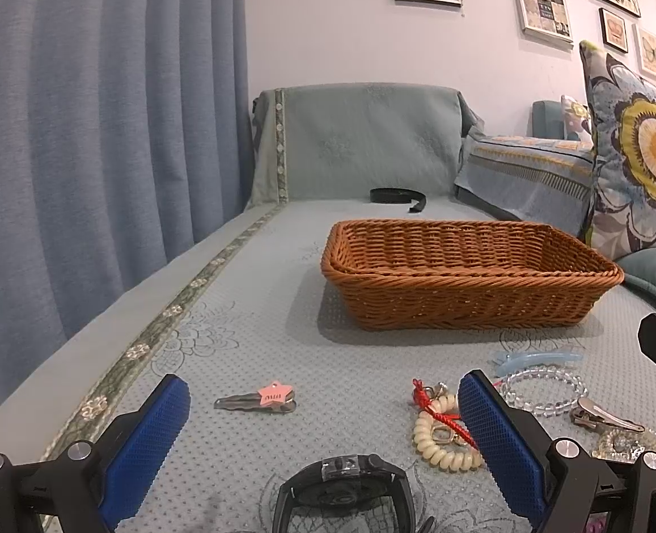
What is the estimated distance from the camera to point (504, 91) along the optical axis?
1.259m

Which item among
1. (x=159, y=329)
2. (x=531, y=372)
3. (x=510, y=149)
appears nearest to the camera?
(x=531, y=372)

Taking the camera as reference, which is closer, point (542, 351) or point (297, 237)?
point (542, 351)

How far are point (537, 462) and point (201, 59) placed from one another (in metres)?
1.031

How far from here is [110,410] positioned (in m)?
0.205

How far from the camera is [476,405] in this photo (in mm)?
91

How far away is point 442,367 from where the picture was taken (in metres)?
0.244

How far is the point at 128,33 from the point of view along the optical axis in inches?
19.63

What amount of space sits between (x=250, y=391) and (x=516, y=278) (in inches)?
8.53

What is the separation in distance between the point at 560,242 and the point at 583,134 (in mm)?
1092

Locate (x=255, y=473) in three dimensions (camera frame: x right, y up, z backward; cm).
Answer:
(-3.9, -11.2, -16.3)

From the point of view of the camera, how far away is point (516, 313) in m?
0.274

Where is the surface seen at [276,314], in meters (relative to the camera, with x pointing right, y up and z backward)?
(-0.051, -0.048, -0.344)

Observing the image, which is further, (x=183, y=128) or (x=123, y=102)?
(x=183, y=128)

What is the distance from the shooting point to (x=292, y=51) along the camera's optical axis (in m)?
1.252

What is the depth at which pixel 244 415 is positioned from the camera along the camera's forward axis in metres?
0.207

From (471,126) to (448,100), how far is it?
0.437 feet

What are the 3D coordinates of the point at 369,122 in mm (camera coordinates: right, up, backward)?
(153, 523, -1189)

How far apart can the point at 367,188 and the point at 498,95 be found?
0.780 metres

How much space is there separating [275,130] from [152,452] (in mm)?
1276

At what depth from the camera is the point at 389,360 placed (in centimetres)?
26.0

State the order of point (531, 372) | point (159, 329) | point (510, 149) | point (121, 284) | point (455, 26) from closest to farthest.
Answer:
point (531, 372) → point (159, 329) → point (121, 284) → point (510, 149) → point (455, 26)

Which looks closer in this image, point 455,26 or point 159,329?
point 159,329
